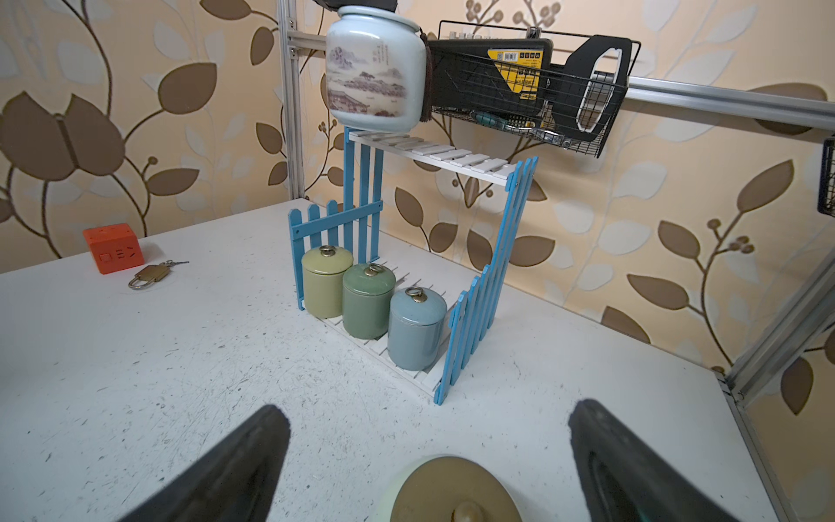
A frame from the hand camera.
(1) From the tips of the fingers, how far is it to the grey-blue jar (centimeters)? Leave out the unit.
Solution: 29.9
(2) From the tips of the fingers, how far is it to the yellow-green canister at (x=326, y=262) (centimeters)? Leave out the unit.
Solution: 39.4
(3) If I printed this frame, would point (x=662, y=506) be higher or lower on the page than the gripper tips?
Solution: lower
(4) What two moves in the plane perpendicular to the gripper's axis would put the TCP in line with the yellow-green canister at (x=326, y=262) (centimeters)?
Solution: 15.6 to the left; 12.4 down
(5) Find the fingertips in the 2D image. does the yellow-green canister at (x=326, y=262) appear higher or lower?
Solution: higher
